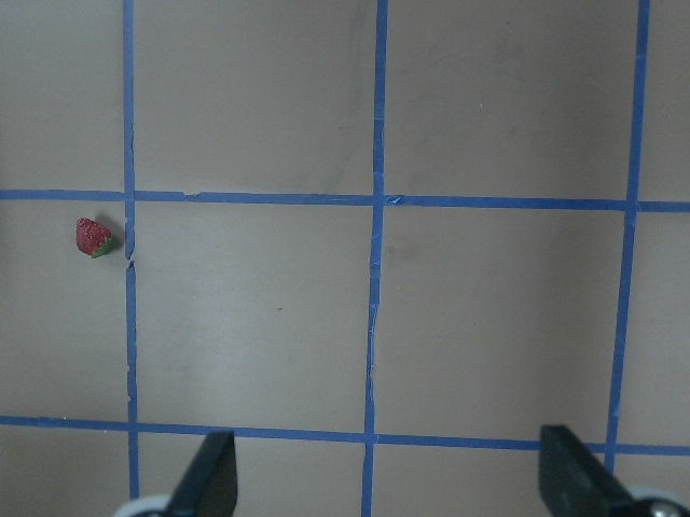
how much further forward from the jaw tips to the small red strawberry
A: 0.314m B: 0.810m C: 0.504m
-> A: 0.314m
To aim at the small red strawberry, where should the TCP go, across and up or down?
A: 0.253m right, then 0.047m down B: 0.253m left, then 0.047m up C: 0.253m right, then 0.047m up D: 0.253m left, then 0.047m down
-> B: 0.253m left, then 0.047m up
